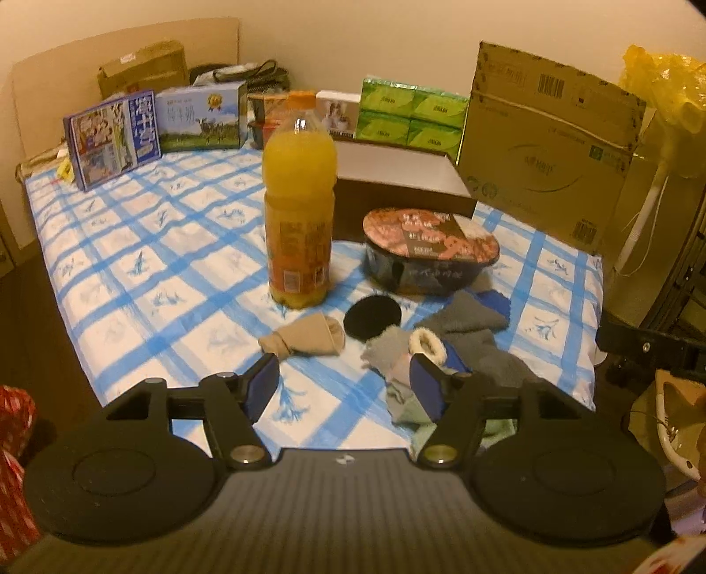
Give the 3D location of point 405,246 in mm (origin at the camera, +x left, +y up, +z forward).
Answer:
(-79, 43, 424)

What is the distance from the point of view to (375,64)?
4.029 ft

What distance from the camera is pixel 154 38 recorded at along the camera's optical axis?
111.3 cm

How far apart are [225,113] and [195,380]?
0.802 metres

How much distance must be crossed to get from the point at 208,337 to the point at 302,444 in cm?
18.1

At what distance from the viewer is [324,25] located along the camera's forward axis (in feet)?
4.049

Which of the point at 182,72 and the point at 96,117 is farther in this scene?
the point at 182,72

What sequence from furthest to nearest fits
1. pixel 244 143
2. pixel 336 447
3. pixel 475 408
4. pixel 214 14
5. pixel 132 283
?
pixel 214 14, pixel 244 143, pixel 132 283, pixel 336 447, pixel 475 408

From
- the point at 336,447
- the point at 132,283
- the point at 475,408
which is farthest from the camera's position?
the point at 132,283

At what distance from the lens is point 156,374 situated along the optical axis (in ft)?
1.082

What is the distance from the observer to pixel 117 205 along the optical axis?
621 mm

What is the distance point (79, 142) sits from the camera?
0.595m

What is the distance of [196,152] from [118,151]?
0.819 ft

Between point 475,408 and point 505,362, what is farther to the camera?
point 505,362

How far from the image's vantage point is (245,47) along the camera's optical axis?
154.3cm

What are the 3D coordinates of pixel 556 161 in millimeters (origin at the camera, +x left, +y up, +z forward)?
(-463, 257, 576)

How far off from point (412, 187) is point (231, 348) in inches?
13.94

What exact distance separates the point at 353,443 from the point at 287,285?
0.697 ft

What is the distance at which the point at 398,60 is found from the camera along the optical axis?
45.76 inches

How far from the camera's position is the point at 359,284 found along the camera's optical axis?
1.602ft

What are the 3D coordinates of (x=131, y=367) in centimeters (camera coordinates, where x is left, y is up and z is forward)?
(25.9, -10.7, 32.9)

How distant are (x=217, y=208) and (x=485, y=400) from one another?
64.5cm

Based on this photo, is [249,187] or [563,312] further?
[249,187]
